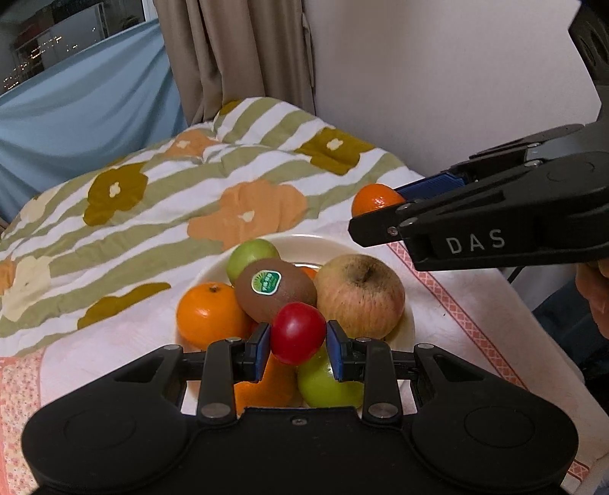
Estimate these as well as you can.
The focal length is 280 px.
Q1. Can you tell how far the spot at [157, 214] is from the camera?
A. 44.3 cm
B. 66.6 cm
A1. B. 66.6 cm

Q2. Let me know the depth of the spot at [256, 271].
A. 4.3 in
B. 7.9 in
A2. B. 7.9 in

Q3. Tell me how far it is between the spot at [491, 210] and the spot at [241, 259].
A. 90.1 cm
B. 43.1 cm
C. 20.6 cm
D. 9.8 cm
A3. C. 20.6 cm

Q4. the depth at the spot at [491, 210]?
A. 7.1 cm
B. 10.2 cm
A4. A. 7.1 cm

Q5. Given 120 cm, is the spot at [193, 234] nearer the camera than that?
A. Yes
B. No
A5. A. Yes

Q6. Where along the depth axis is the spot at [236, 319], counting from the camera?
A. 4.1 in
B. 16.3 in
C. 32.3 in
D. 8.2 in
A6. D. 8.2 in

